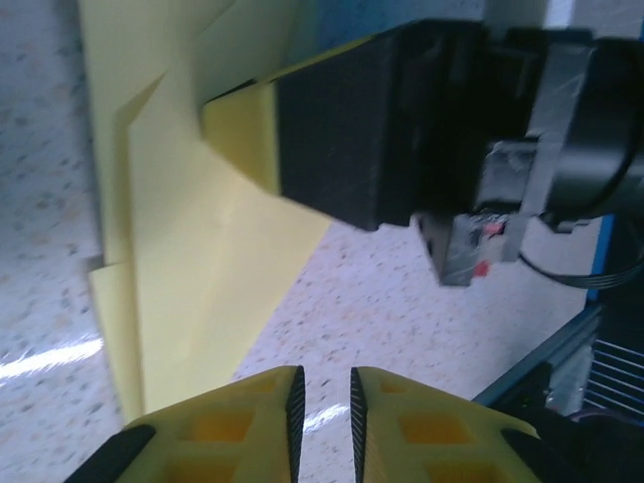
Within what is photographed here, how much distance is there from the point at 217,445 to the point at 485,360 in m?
0.353

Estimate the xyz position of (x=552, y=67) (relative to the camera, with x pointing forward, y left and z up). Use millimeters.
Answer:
(83, -49, 37)

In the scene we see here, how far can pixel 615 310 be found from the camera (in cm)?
59.7

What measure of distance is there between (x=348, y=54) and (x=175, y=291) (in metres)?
0.104

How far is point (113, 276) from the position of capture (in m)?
0.134

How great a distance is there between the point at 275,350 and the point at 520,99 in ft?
0.485

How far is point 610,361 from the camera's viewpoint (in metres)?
0.610

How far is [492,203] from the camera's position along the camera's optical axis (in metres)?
0.097

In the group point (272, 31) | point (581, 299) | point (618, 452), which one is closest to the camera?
point (272, 31)

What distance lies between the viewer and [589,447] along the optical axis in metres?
0.340

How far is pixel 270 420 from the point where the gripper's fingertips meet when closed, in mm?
30

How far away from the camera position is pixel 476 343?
1.108ft

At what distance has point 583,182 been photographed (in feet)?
0.384

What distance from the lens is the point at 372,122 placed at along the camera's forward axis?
0.110 m

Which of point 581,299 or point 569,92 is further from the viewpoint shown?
point 581,299

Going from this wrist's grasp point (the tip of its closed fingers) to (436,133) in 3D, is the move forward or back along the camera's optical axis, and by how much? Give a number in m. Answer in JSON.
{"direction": "forward", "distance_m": 0.023}

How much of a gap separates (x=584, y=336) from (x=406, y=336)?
18.10 inches

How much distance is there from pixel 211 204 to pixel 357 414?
0.337 ft

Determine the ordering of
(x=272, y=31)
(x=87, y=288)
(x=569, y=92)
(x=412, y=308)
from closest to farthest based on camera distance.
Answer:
(x=569, y=92)
(x=87, y=288)
(x=272, y=31)
(x=412, y=308)

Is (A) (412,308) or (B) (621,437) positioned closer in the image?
(A) (412,308)

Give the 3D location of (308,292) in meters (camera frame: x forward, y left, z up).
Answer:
(0.195, 0.007, -0.026)

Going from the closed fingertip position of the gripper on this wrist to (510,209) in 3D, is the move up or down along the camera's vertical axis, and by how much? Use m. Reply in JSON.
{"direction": "up", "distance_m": 0.042}

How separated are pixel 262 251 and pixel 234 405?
0.105m

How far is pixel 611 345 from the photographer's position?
607mm

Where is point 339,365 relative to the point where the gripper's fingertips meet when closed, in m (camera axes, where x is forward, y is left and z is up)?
(0.131, -0.009, -0.037)

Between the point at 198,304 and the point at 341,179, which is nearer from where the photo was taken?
the point at 341,179

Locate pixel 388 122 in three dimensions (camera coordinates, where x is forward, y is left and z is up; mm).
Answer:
(111, -19, 34)
